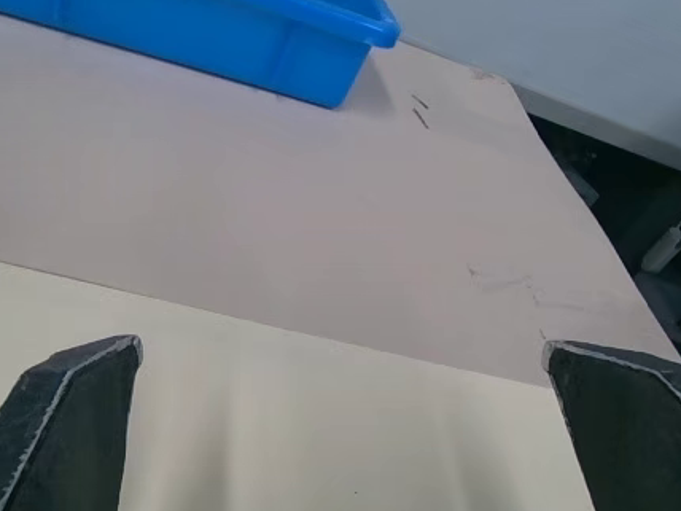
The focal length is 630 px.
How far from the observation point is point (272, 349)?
20.7 cm

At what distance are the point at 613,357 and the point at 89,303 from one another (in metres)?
0.154

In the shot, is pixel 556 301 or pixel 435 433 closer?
pixel 435 433

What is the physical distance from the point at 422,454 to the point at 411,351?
0.052 m

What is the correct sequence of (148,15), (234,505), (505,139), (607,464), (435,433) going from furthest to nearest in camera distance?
(505,139) → (148,15) → (435,433) → (234,505) → (607,464)

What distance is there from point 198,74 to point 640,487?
0.333m

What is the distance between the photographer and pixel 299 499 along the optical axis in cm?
16.2

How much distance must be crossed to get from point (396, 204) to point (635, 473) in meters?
0.268

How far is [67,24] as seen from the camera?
0.324 m

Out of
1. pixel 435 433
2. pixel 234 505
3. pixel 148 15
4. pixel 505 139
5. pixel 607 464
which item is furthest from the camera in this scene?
pixel 505 139

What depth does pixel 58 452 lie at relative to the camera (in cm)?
6.5

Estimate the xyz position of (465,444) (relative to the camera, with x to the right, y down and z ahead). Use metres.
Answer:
(0.041, 0.062, 0.207)

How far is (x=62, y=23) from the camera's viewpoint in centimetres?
32.3

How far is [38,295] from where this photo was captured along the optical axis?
185mm

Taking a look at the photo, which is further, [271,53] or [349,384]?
[271,53]

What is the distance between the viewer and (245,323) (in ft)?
0.698

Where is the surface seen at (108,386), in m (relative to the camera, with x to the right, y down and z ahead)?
(-0.031, 0.018, 0.083)

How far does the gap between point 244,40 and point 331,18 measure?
0.049 metres

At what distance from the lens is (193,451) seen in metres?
0.159

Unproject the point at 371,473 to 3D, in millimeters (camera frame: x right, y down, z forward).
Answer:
(9, 63, 180)

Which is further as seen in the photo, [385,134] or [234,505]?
[385,134]

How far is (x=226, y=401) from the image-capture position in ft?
0.585

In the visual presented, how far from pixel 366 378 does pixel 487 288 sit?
11.6 cm
